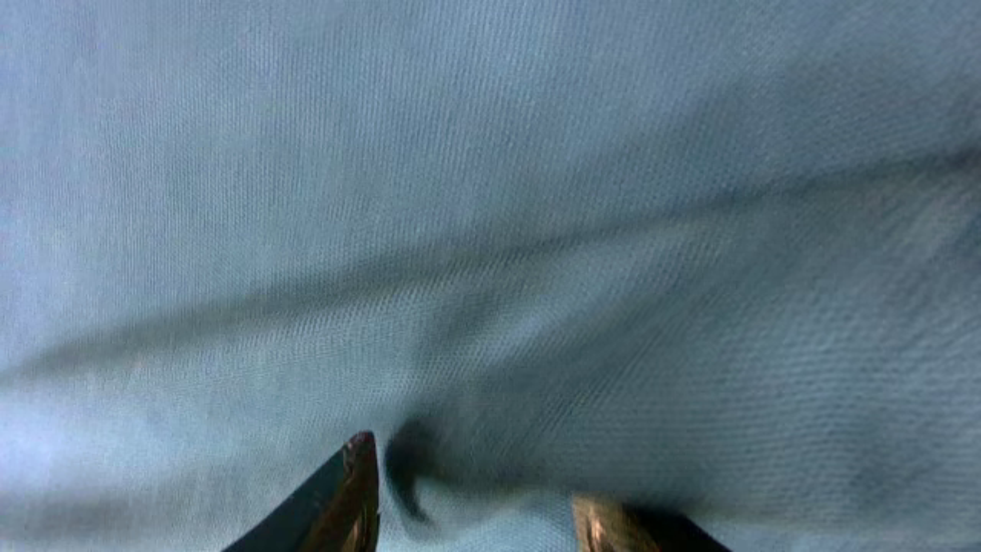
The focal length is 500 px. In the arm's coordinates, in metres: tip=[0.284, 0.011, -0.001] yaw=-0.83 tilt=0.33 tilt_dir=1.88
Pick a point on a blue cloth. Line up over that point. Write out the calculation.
Blue cloth: at (580, 224)
Where the gripper would land: (496, 434)
Offset right in the image: about 0.014 m
Offset up in the image: about 0.043 m
Image right, in the arm's axes = (cos(yaw), sin(yaw)) = (cos(-0.83), sin(-0.83)) = (0.675, -0.738)
Image up, in the arm's axes = (-sin(yaw), cos(yaw)) = (0.738, 0.675)
Move = offset right * image right + offset up * image up = 0.014 * (0.675, -0.738) + 0.043 * (0.738, 0.675) = (0.041, 0.019) m
Target = tip + move = (0.284, 0.011) + (0.041, 0.019) = (0.325, 0.030) m
Distance to move = sqrt(0.041^2 + 0.019^2) = 0.045 m
Lined up before the move (within 0.02 m)? 0.045 >= 0.02, so no
